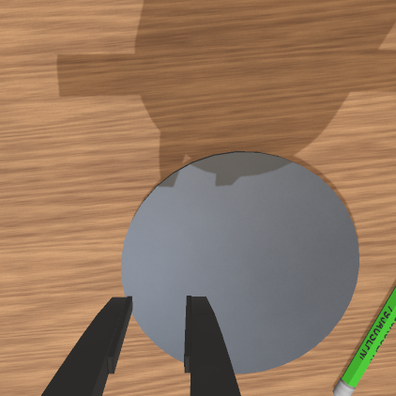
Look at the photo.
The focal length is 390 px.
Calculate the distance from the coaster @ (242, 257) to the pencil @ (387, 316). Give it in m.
0.069 m.

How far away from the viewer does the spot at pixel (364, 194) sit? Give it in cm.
16.0 cm.

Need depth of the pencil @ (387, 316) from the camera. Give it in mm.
166 mm.

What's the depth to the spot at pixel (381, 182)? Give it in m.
0.159 m.

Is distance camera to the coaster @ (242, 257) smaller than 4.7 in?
No.

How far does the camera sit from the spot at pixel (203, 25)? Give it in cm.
14.3 cm.

